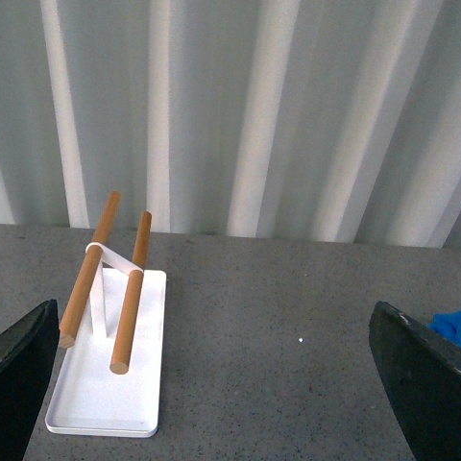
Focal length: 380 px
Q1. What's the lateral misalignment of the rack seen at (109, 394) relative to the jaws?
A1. The lateral shift required before the jaws line up with the rack seen at (109, 394) is 77 mm to the left.

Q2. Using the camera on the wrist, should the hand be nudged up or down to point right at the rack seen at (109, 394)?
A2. Aiming the end effector at the rack seen at (109, 394) requires, in the camera image, a move down.

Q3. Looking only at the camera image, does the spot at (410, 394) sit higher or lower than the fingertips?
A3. The spot at (410, 394) is lower in the camera image.

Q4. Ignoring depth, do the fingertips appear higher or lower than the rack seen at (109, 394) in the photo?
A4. The fingertips are higher in the photo.

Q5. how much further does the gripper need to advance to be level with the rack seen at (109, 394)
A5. In the pointing direction, the distance still to close between the jaws and the rack seen at (109, 394) is 188 mm.

